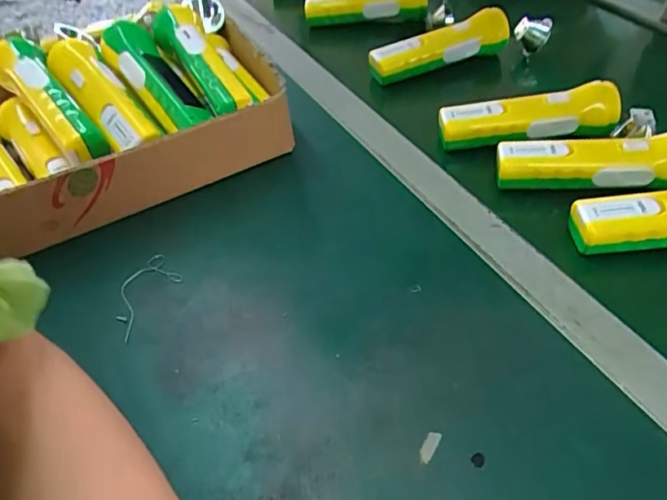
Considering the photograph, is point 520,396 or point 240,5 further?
point 240,5

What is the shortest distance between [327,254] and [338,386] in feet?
0.39

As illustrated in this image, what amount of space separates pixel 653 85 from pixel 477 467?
2.221 ft

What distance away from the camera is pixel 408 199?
1.568 ft

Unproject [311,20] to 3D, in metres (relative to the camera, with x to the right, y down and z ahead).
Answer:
(-0.033, -0.346, 0.808)

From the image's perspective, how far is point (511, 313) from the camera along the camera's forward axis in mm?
396

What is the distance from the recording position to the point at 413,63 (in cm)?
65.5

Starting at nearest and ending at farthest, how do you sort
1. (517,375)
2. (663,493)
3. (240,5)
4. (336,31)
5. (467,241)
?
(663,493) < (517,375) < (467,241) < (336,31) < (240,5)

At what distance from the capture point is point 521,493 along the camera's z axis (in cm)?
31.4

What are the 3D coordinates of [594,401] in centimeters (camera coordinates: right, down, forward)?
(17.3, 10.1, 35.4)

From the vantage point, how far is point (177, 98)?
0.51 m

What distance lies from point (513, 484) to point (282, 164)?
1.178ft

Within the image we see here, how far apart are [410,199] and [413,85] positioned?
0.30 meters

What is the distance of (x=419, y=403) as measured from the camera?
13.90 inches

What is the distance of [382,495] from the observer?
31.7 centimetres

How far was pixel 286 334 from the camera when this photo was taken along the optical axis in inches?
15.91

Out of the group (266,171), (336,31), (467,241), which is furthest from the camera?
(336,31)

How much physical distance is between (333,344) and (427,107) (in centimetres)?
51.1

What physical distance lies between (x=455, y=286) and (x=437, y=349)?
0.204ft

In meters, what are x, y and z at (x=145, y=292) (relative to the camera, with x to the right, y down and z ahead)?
(-0.156, 0.035, 0.443)

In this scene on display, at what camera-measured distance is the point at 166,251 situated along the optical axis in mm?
475

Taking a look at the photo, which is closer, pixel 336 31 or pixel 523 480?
pixel 523 480

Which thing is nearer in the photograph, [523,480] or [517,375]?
[523,480]
